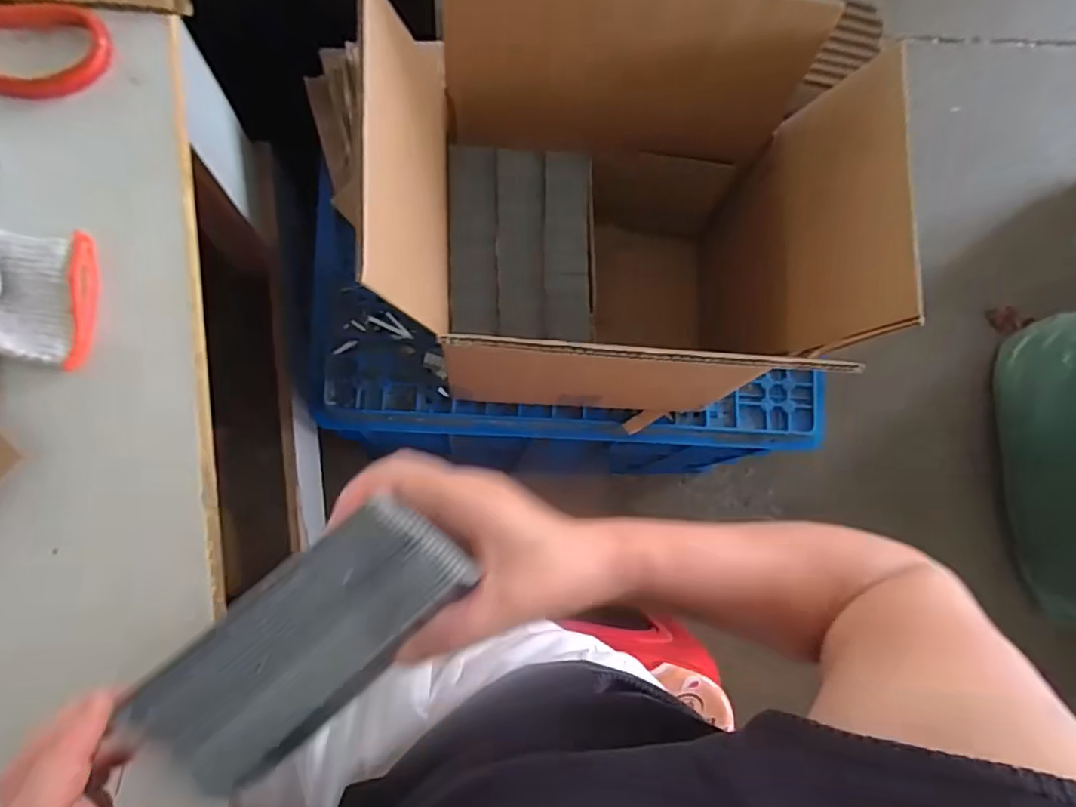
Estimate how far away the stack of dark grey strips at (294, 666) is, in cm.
23.7
